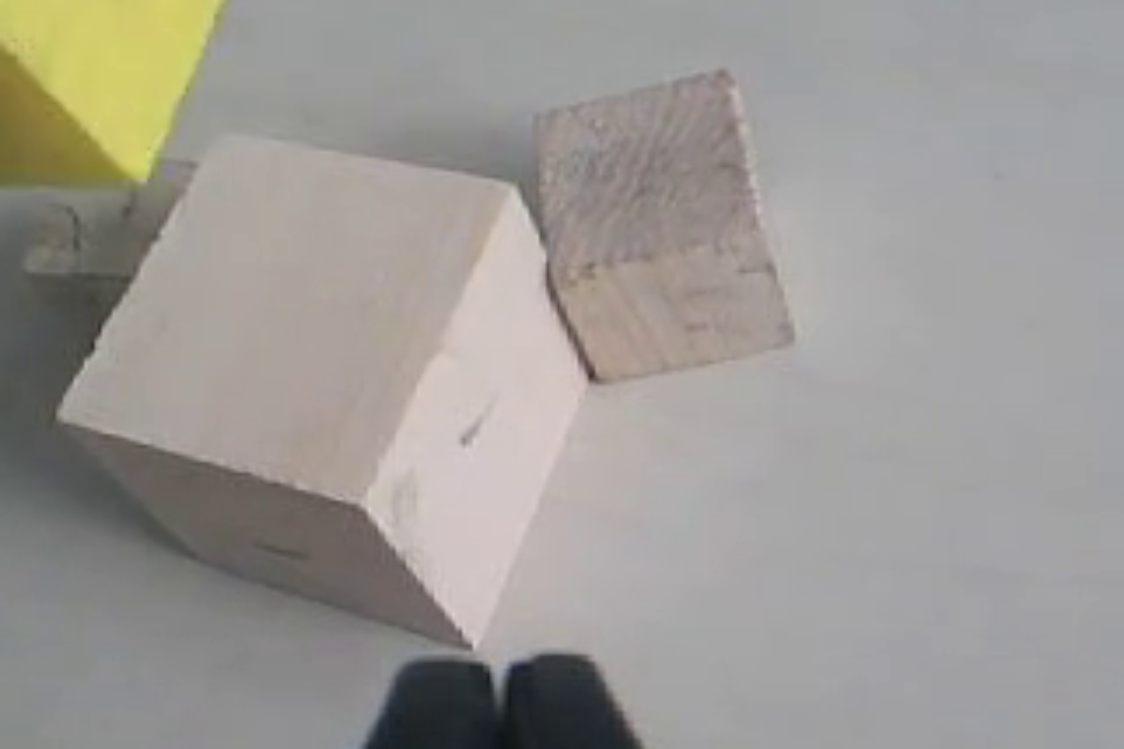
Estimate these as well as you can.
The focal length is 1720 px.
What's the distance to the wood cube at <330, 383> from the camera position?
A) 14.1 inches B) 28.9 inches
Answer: A
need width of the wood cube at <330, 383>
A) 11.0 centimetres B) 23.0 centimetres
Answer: A
